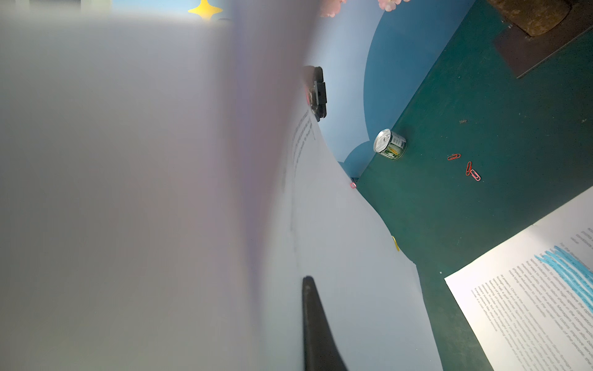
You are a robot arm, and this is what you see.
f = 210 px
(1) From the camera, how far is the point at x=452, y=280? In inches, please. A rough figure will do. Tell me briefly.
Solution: 15 inches or so.
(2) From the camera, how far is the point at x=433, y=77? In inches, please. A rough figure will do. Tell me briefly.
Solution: 25 inches or so.
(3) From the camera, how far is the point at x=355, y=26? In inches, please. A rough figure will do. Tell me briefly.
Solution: 25 inches or so.
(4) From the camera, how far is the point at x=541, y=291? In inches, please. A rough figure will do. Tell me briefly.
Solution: 11 inches or so.
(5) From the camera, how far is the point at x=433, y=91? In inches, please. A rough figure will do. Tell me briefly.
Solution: 24 inches or so.
